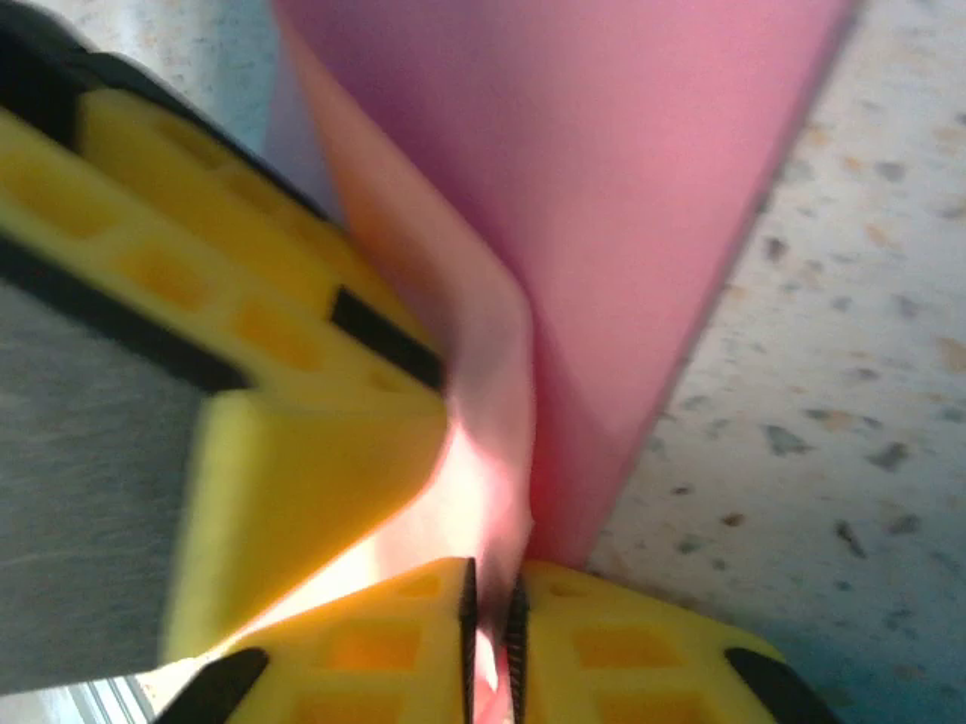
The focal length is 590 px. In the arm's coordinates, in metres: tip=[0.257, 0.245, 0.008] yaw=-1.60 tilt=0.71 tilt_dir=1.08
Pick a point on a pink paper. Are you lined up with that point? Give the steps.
Pink paper: pixel (606, 136)
Where the gripper would land if it went straight down: (494, 587)
Gap right in the image ≈ 0.017 m
Gap up in the image ≈ 0.066 m
Image right, in the arm's axes = (cos(yaw), sin(yaw)) = (cos(-1.60), sin(-1.60)) = (-0.029, -1.000)
Image up, in the arm's axes = (-sin(yaw), cos(yaw)) = (1.000, -0.029)
Move = gap right * image right + gap up * image up = 0.017 * (-0.029, -1.000) + 0.066 * (1.000, -0.029) = (0.066, -0.019) m
Target = tip + move = (0.257, 0.245) + (0.066, -0.019) = (0.323, 0.226) m
Length of the move = sqrt(0.066^2 + (-0.019)^2) = 0.069 m
Lined up (within 0.02 m)? 0.069 >= 0.02, so no
